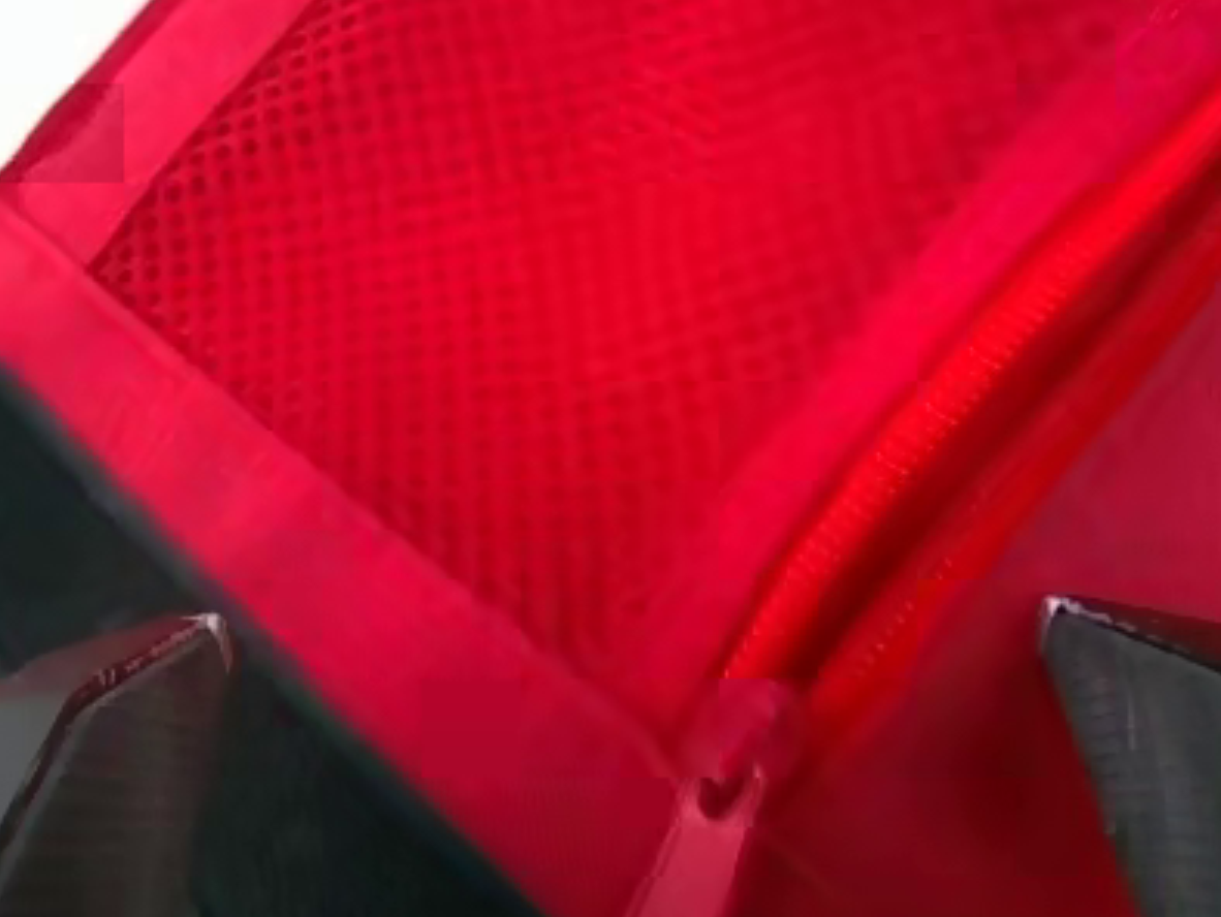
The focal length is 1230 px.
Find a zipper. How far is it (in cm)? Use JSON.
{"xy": [949, 475], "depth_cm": 10.0}
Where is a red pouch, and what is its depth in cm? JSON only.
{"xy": [655, 252], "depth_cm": 13.0}
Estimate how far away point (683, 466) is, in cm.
11.7
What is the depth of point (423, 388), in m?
0.13
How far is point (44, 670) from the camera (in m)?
0.08
